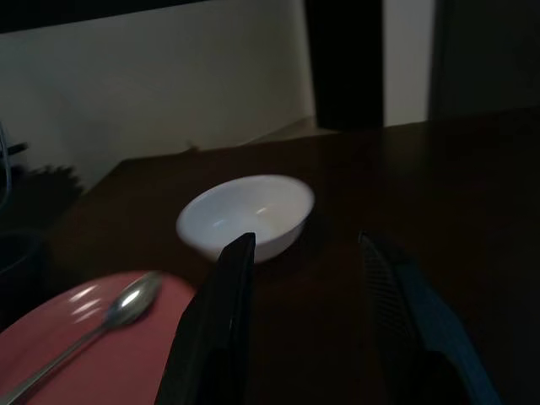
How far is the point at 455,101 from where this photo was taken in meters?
0.911

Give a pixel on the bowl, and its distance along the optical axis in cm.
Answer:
(245, 215), 42.2 cm

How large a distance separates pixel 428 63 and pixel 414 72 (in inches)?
1.50

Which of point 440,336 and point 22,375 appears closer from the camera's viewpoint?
point 440,336

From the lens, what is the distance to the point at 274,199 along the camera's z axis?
417mm

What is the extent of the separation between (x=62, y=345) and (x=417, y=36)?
97.0 cm

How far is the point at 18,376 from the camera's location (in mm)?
274

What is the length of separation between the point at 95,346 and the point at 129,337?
1.15 inches

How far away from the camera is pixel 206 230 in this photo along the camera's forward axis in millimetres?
391

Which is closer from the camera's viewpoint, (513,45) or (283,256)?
(283,256)

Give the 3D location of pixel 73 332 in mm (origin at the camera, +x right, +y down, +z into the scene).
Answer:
(-175, 119, 301)

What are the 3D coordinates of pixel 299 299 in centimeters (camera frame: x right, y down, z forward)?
(2.5, 9.1, 30.6)

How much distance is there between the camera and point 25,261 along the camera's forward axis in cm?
36.3

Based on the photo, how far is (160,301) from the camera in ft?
1.036

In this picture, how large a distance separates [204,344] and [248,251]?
33 mm

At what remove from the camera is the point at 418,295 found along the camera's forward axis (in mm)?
73

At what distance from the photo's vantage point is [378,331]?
8.7 centimetres

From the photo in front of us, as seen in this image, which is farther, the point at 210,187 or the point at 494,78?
the point at 494,78
